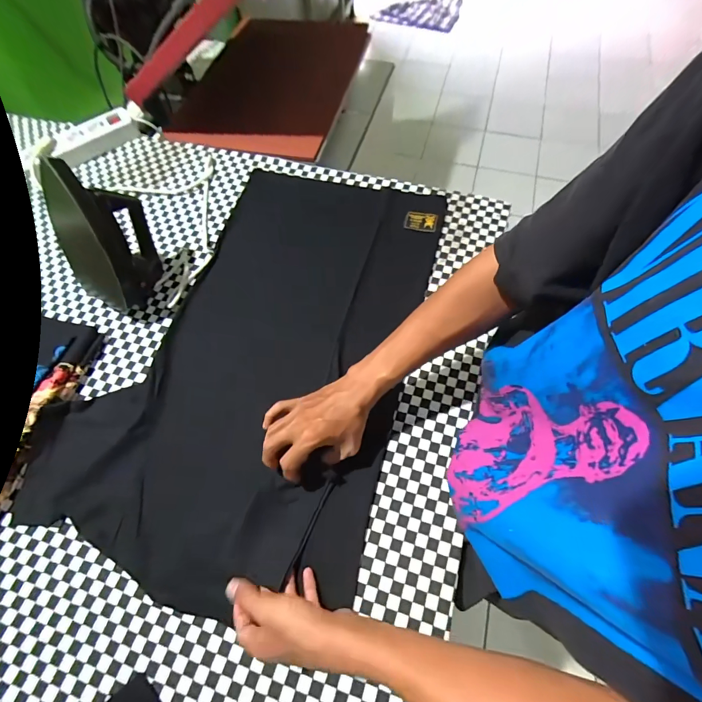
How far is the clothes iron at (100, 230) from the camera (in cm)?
51.1
